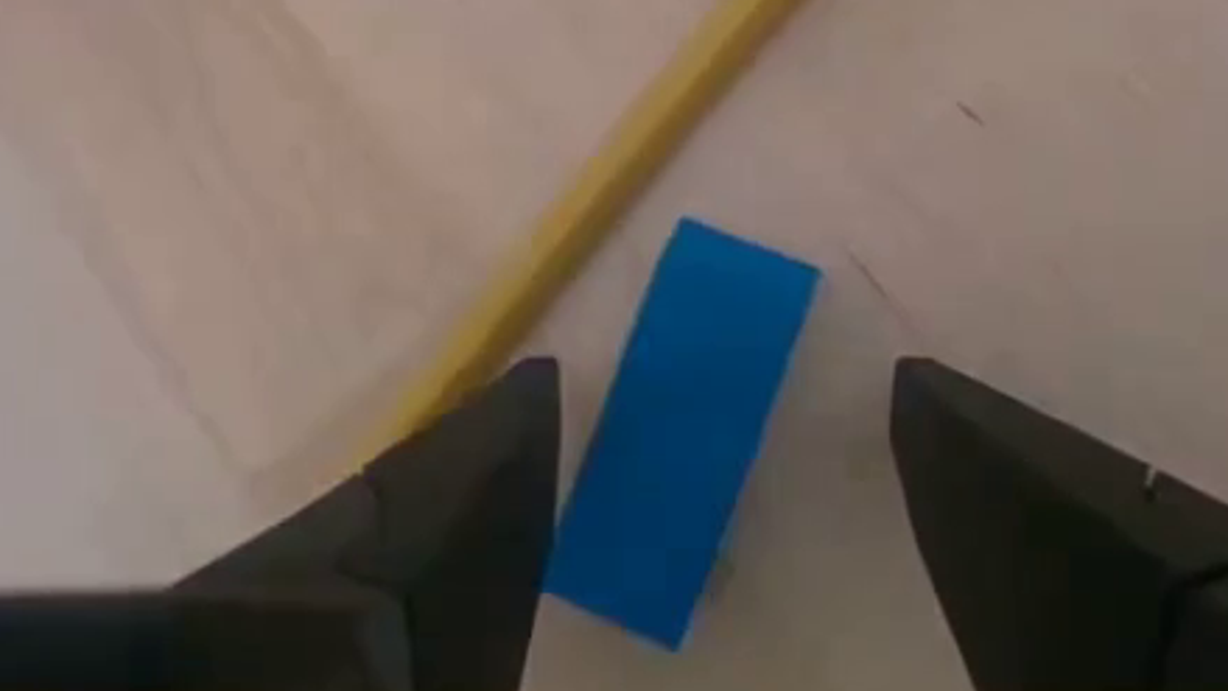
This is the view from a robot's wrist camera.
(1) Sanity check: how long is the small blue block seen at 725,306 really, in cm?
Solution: 4.9 cm.
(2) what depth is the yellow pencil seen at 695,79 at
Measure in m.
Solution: 0.121 m.
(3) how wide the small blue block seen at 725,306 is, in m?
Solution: 0.019 m.
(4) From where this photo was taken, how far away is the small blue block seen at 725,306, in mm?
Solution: 115 mm.
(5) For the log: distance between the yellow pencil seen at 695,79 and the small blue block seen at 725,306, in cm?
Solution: 3.0 cm.
